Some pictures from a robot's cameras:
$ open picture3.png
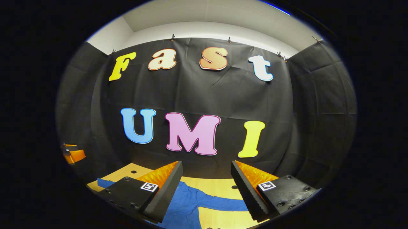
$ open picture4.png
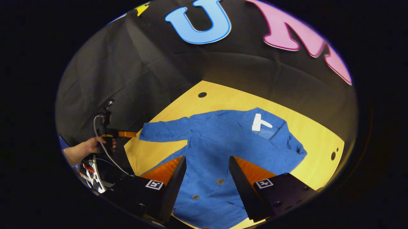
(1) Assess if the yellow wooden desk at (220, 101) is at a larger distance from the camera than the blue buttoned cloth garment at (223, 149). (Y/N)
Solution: Y.
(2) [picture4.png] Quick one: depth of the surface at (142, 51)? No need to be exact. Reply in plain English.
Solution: The surface at (142, 51) sits about 51 centimeters away.
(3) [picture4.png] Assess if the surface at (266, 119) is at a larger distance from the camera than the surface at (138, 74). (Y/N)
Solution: N.
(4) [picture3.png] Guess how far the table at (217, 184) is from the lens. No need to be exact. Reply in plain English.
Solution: It's 61 centimeters away.
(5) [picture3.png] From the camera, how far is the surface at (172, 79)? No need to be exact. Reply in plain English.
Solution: Roughly 58 centimeters from the viewpoint.
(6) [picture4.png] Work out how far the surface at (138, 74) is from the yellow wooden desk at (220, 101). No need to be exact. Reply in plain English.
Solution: Roughly 71 centimeters in a straight line.
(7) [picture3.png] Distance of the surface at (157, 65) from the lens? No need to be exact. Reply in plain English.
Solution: The surface at (157, 65) sits about 56 centimeters away.
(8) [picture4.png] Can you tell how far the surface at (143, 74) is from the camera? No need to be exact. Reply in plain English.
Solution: Estimated at 66 centimeters.
